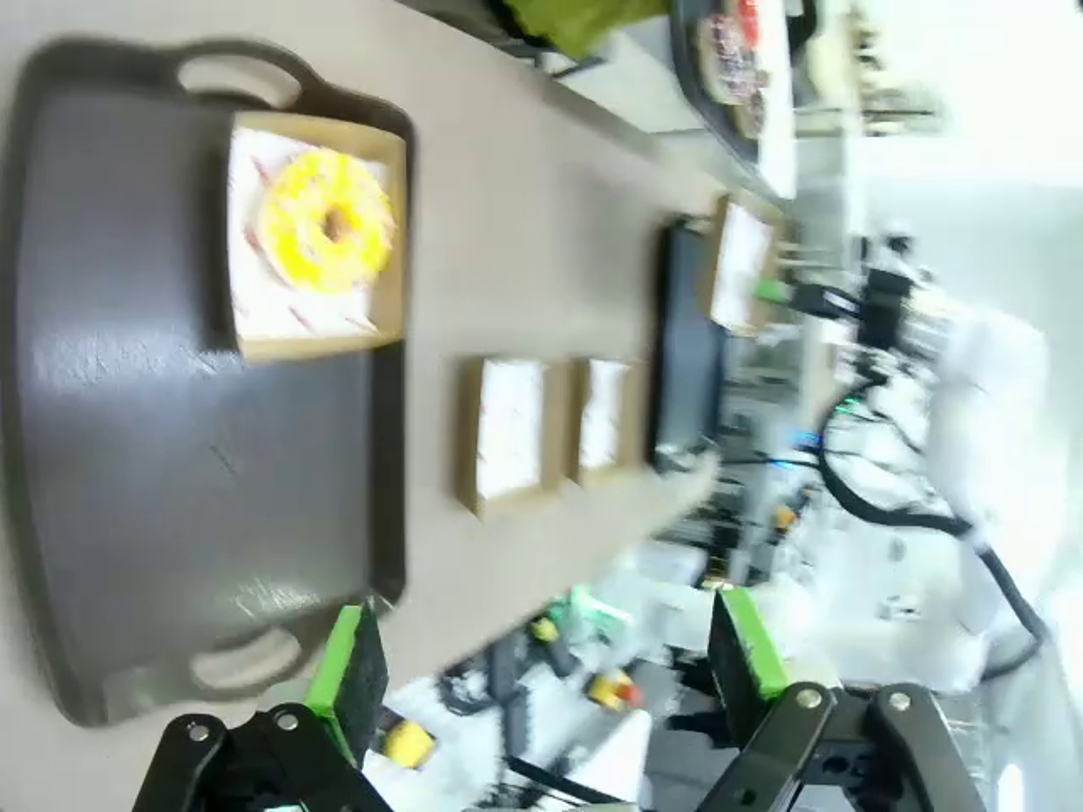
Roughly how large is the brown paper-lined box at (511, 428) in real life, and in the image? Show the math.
True size ≈ 14.4 cm
Endpoints: (507, 504), (516, 357)
Size in the image = √((516 − 507)² + (504 − 357)²) = 147 px
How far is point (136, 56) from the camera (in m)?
0.243
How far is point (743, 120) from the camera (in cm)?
65.3
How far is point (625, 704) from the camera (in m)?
1.190
